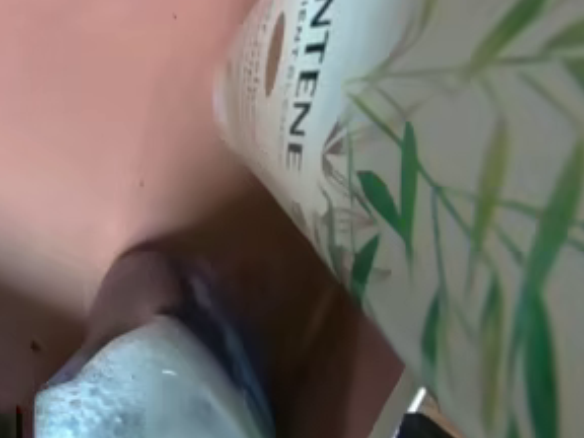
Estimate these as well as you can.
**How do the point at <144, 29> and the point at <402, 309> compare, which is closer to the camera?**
point at <402, 309>

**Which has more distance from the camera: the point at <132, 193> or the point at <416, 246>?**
point at <132, 193>

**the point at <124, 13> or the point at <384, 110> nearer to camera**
point at <384, 110>

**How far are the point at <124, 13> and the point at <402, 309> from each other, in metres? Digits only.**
0.175

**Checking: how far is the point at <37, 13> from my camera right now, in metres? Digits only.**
0.213

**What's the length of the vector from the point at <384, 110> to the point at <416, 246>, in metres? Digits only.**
0.017

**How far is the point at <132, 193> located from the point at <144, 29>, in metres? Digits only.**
0.056

